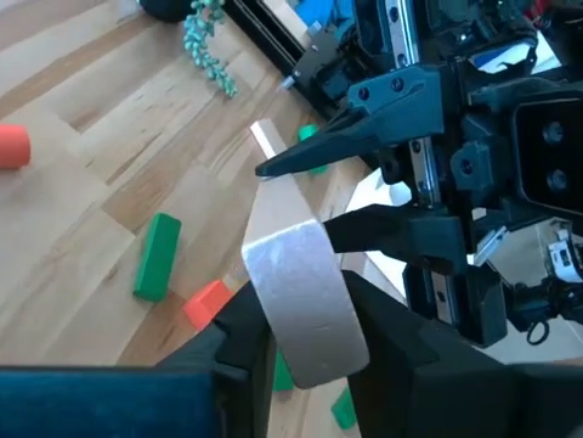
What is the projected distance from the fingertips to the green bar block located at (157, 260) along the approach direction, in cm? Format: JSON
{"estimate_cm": 20.0}

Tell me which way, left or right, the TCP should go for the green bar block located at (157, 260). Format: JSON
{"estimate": "left"}

